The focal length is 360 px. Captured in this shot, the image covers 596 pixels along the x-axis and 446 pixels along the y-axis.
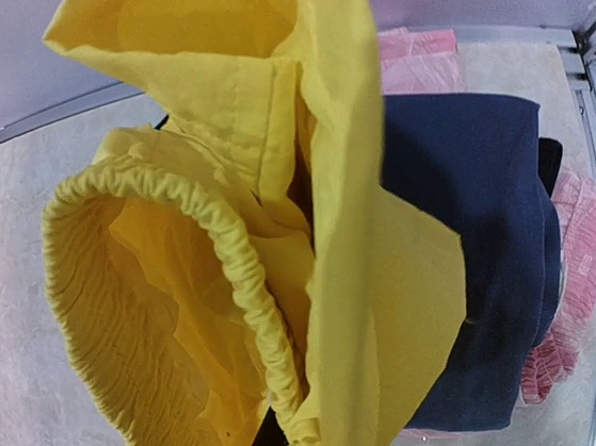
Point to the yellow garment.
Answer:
[179, 280]

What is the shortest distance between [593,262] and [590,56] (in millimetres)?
215

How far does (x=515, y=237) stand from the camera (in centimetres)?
18.0

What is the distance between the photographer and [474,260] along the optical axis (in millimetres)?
189

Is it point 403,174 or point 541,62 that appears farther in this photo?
point 541,62

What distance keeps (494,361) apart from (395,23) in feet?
0.918

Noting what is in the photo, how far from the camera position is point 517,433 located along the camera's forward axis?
232mm

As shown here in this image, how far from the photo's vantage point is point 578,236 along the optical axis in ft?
0.694

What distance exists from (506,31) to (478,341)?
0.899 feet

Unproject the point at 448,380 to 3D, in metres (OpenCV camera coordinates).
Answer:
(0.093, 0.099, 0.200)

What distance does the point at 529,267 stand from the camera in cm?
17.5

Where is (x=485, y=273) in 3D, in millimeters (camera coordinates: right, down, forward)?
(105, 29, 185)

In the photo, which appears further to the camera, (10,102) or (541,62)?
(10,102)

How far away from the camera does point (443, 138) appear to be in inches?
8.36

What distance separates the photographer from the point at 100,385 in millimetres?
101

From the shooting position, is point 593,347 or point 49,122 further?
point 49,122

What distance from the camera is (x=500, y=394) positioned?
0.189 metres

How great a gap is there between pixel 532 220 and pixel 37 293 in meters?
0.490
